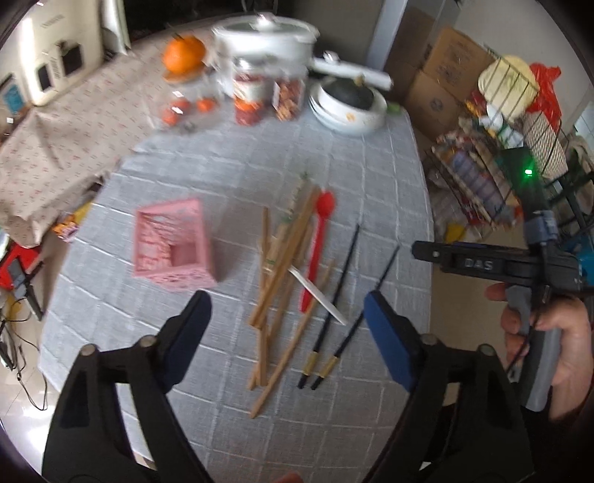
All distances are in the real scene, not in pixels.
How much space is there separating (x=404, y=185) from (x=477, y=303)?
0.551m

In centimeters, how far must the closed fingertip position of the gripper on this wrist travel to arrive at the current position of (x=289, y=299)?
16.4

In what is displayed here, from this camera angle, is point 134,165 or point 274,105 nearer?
point 134,165

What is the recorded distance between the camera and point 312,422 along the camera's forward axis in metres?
0.216

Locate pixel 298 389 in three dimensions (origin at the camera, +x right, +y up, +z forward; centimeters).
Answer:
(1.5, -19.2, 23.6)

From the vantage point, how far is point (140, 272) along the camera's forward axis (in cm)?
18.1

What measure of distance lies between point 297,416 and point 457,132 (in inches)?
27.61

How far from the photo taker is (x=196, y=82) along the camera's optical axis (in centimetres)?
32.3

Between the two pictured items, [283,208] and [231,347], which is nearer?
[231,347]

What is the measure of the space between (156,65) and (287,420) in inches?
30.60

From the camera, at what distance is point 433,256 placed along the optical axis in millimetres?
173

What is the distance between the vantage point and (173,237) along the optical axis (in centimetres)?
27.4

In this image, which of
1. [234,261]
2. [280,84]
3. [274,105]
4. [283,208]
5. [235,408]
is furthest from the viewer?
[274,105]

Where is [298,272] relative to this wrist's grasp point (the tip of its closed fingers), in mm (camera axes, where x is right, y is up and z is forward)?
(15, -15, 161)

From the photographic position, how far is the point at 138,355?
60 mm

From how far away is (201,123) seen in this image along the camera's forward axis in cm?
41.5

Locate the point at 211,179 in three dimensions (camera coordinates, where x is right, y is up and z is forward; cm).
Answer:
(-12.4, 9.0, 35.5)

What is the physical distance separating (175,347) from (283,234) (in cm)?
24.5

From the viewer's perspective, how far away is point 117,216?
30.3 cm

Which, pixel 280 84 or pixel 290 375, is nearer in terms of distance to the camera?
pixel 290 375

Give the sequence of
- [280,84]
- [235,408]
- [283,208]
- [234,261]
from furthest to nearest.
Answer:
[280,84] → [283,208] → [234,261] → [235,408]

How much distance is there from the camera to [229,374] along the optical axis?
0.773 feet

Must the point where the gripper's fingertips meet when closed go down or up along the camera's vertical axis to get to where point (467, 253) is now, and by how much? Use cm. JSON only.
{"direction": "up", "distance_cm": 2.1}

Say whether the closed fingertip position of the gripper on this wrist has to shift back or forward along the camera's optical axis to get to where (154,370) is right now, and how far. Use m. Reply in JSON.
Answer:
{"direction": "back", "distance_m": 0.073}

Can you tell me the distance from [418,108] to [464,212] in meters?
0.749

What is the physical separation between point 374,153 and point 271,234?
28.9 cm

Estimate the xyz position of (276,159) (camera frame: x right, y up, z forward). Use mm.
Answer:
(-18, 133, 390)
